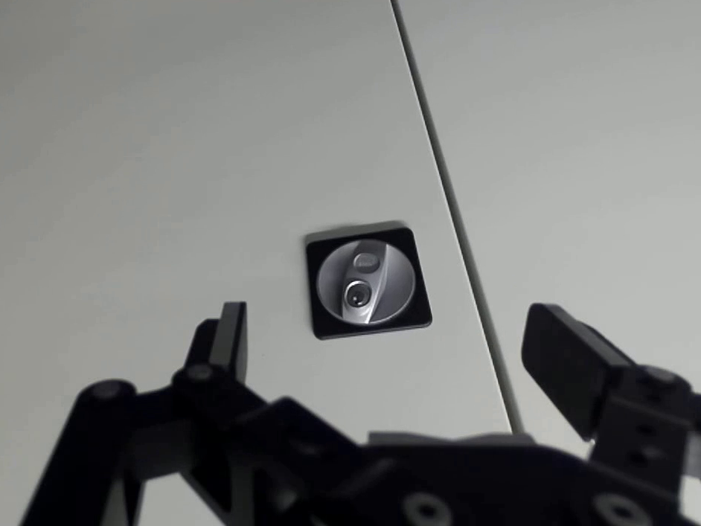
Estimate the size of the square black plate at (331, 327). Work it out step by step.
Physical span ≈ 8.7 cm
Edges: (308, 290), (422, 276)
Apparent span = sqrt((422 - 308)^2 + (290 - 276)^2) = 115 px
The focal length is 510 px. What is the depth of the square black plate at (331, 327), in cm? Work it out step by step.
Distance = focal length * physical span / apparent span = 510 * 8.7 / 115 = 38.6 cm
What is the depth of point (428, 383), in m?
0.347
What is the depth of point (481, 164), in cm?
43.1
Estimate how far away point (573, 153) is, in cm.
41.9
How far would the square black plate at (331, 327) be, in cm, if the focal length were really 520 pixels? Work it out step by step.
Distance = focal length * physical span / apparent span = 520 * 8.7 / 115 = 39.3 cm
